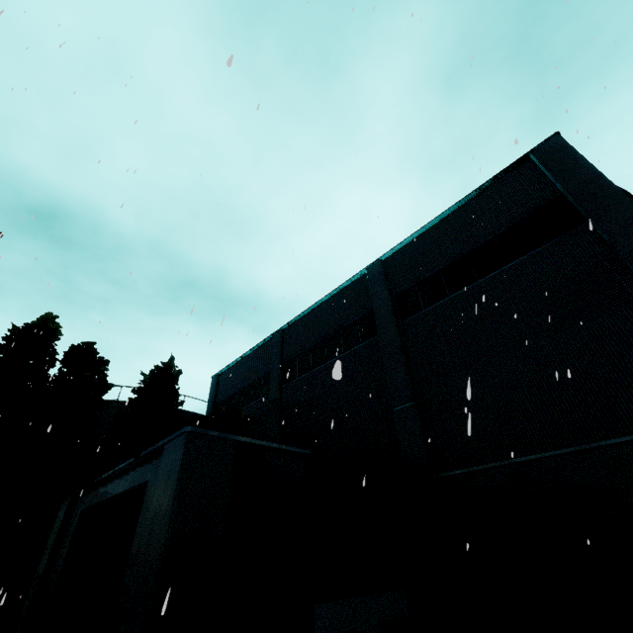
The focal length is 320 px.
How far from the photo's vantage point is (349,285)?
56.6ft

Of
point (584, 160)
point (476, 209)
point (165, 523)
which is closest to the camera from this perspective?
point (165, 523)

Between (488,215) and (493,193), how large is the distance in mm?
1030

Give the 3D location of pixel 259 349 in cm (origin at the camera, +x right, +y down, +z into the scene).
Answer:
(-393, 229, 2188)

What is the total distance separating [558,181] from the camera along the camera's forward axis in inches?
421

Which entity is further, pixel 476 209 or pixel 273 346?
pixel 273 346

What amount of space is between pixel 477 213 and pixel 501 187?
124cm

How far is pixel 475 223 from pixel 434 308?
3.84 m

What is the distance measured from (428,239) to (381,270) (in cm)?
256

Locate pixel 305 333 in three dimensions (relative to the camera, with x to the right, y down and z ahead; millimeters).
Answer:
(-667, 1015, 18562)

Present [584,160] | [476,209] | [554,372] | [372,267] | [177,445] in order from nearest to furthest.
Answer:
1. [177,445]
2. [554,372]
3. [584,160]
4. [476,209]
5. [372,267]

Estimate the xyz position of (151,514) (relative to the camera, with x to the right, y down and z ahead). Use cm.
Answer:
(-267, 322, 513)

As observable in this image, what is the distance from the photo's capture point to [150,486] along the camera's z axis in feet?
20.2

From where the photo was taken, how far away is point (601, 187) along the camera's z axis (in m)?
9.62

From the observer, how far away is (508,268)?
10992mm

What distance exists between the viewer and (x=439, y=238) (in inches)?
545

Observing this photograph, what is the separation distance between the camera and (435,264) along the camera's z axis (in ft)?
44.1

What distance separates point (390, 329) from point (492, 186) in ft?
23.4

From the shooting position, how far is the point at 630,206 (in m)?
8.88

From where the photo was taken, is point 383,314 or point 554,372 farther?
point 383,314

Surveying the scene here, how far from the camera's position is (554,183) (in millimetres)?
10984

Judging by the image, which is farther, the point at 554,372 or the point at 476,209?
the point at 476,209

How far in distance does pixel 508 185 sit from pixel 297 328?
1263cm
